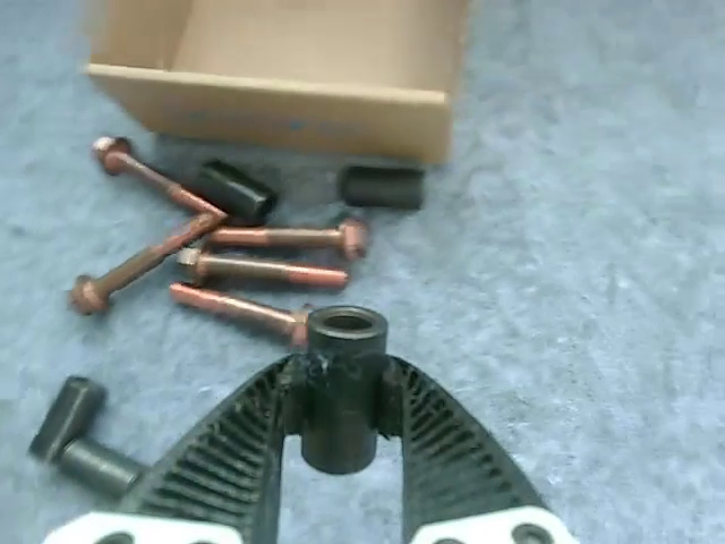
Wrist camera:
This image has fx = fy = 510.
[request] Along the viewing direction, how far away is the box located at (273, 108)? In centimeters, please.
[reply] 21.6
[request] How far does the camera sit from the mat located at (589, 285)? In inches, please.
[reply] 8.5
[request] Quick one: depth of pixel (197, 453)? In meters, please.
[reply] 0.091
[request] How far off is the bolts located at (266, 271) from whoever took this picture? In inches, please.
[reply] 8.9
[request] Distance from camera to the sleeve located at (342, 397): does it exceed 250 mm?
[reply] no
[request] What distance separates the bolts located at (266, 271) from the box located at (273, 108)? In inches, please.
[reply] 2.7
